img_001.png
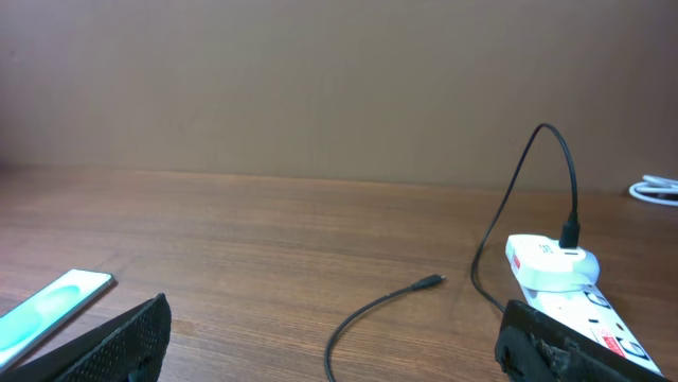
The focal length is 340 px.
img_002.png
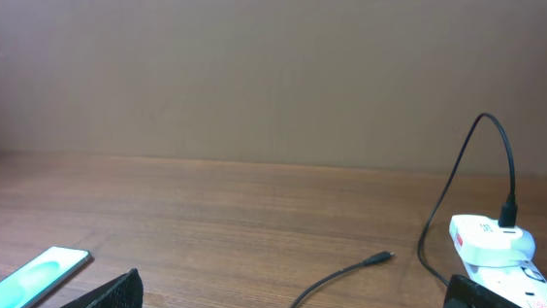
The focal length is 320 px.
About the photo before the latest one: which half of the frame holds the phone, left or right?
left
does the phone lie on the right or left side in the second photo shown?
left
